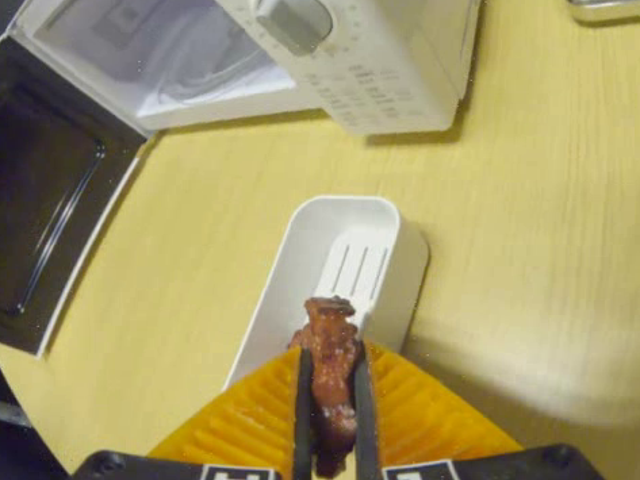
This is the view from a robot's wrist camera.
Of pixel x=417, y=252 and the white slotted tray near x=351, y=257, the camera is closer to pixel x=417, y=252.
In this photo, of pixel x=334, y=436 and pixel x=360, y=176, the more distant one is pixel x=360, y=176.
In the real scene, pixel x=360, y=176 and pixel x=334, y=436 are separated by 21.9 cm, point to point.
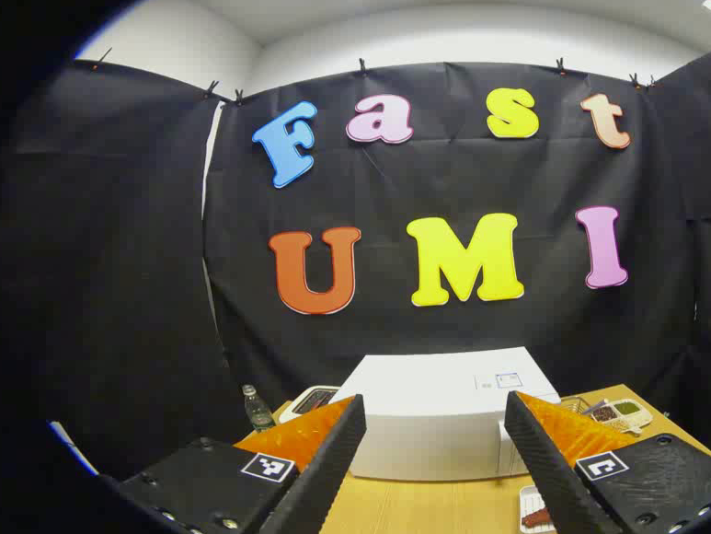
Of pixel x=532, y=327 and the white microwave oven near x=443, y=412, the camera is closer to the white microwave oven near x=443, y=412.
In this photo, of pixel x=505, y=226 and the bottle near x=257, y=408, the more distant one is pixel x=505, y=226.
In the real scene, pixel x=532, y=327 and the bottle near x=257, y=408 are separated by 77.1 cm, point to point.
